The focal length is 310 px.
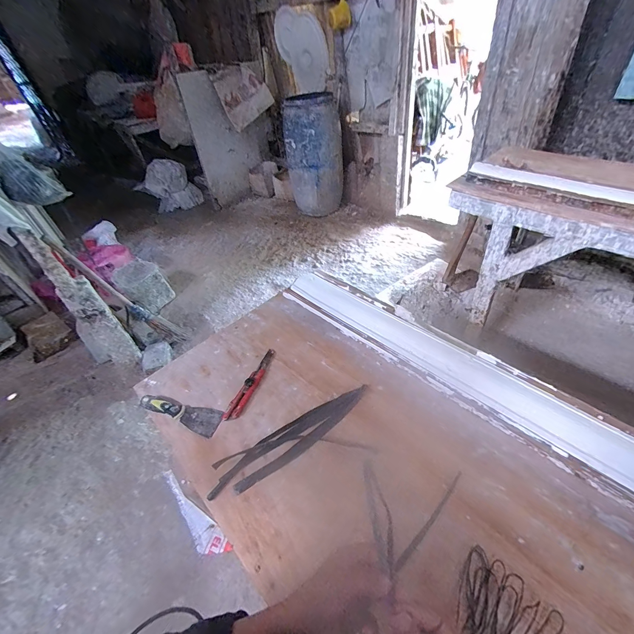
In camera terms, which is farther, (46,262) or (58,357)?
(58,357)

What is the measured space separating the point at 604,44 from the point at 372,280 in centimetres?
158.7

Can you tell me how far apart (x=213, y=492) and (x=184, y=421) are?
166 mm

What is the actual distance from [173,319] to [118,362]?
0.663 metres

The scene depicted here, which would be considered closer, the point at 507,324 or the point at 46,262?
the point at 46,262

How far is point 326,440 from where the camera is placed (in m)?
0.590

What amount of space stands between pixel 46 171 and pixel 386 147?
2181 mm

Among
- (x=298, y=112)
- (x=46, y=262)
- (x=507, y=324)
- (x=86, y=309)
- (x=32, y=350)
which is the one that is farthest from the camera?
(x=298, y=112)

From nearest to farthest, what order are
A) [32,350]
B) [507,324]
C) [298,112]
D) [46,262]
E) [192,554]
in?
[192,554], [46,262], [507,324], [32,350], [298,112]

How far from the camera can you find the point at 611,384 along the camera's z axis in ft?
5.237

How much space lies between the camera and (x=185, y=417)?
2.120 ft

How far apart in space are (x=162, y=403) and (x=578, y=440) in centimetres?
75.6

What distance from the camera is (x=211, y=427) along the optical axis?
629 millimetres

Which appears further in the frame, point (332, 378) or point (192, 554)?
point (192, 554)

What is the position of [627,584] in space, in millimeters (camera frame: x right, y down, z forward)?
(413, 355, 413)

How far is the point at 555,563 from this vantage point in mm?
434

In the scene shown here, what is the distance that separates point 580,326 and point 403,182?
160.6cm

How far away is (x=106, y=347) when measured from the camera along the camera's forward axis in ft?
5.459

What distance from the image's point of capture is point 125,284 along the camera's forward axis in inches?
81.55

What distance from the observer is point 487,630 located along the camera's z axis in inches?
15.40

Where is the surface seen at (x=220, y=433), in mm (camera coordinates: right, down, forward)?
(-191, 231, 619)

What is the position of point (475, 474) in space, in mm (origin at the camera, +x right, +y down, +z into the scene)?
(265, 264, 522)

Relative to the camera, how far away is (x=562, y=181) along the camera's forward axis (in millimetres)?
1122
